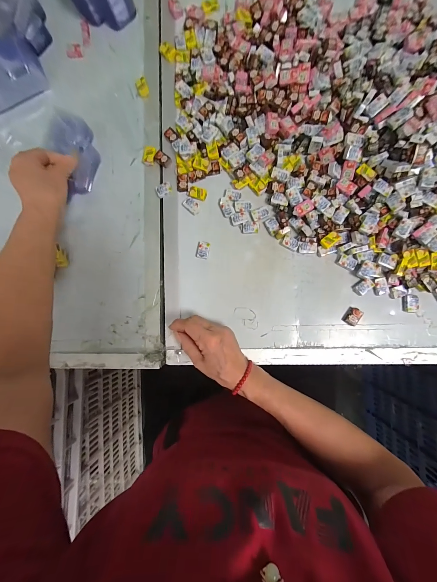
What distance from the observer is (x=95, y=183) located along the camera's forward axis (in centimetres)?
42.2

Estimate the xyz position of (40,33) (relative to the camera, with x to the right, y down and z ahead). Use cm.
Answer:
(-30.3, -43.7, 44.4)

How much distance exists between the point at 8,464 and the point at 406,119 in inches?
21.95

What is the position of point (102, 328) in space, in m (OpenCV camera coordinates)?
(-0.191, 0.063, 0.397)

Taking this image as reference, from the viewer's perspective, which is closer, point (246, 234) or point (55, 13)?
point (246, 234)

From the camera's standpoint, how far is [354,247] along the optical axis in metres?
0.36

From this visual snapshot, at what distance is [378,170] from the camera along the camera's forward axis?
359mm

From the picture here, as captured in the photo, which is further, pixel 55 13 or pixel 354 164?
pixel 55 13

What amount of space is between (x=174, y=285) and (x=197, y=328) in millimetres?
102

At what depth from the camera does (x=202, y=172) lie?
0.40 metres

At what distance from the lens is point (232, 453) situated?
270mm

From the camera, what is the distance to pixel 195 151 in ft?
1.27

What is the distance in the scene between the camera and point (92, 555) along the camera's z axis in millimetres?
178

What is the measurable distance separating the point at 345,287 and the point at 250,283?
0.479ft

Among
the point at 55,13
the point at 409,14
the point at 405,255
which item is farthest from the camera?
the point at 55,13

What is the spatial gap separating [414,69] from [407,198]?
170 millimetres

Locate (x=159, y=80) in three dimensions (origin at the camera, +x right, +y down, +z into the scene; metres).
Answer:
(-0.100, -0.355, 0.431)

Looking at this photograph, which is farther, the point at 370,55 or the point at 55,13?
the point at 55,13

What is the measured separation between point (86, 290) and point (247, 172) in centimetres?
31.9

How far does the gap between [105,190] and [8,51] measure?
0.25 meters

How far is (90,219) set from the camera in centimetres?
42.0

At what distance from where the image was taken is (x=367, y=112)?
0.35 meters

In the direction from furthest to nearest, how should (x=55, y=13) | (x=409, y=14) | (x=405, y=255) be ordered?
(x=55, y=13)
(x=409, y=14)
(x=405, y=255)
